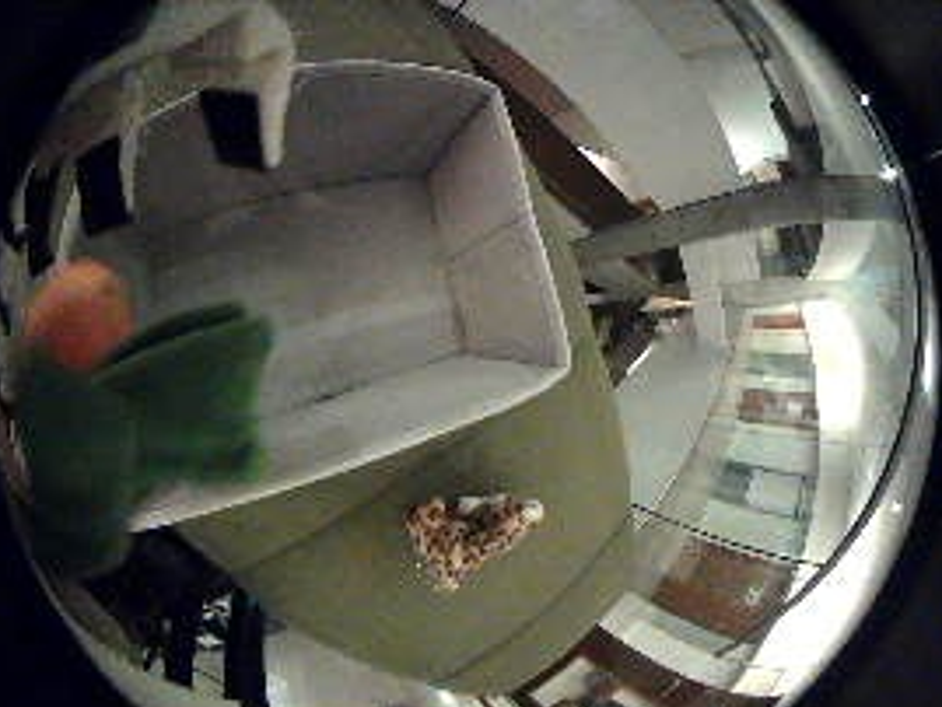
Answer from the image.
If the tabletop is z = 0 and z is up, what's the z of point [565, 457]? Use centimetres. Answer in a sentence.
Its height is 0.0 cm.
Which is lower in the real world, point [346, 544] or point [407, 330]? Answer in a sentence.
It's point [346, 544].
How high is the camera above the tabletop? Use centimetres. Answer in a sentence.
It's 31.0 cm up.
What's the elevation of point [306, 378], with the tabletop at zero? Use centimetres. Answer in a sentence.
Its height is 2.8 cm.
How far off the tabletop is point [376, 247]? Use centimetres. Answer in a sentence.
Its height is 3.3 cm.
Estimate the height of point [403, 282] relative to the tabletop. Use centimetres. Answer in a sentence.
Its height is 3.2 cm.
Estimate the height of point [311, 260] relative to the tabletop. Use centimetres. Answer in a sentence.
Its height is 3.1 cm.
